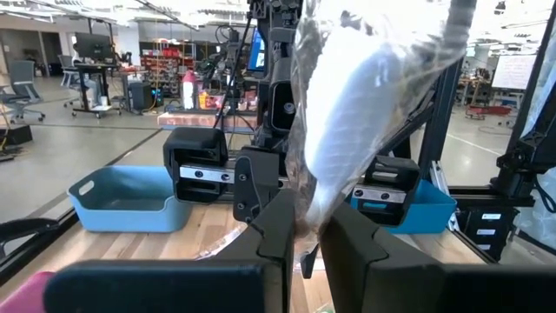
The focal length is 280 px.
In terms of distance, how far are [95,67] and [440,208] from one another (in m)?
5.34

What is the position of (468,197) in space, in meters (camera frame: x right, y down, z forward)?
(0.452, 0.091, 0.669)

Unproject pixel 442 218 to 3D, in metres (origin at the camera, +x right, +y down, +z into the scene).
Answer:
(0.312, 0.113, 0.536)

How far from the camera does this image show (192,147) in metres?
0.20

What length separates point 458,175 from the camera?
281.4 cm

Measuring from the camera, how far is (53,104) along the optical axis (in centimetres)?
485.0

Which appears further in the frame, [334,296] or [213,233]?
[213,233]

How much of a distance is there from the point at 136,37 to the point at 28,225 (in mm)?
4964

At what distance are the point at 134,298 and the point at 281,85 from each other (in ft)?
0.59

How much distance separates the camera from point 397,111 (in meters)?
0.06

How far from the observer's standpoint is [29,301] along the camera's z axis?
0.32m

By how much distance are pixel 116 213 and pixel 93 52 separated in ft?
16.70

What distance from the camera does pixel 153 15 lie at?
4.42m

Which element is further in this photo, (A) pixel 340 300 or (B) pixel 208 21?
(B) pixel 208 21

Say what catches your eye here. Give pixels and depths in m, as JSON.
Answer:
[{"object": "white toothbrush", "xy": [365, 114], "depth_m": 0.061}]

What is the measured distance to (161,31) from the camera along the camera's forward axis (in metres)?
4.52

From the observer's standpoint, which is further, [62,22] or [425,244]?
[62,22]

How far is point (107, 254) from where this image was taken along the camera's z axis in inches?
17.57
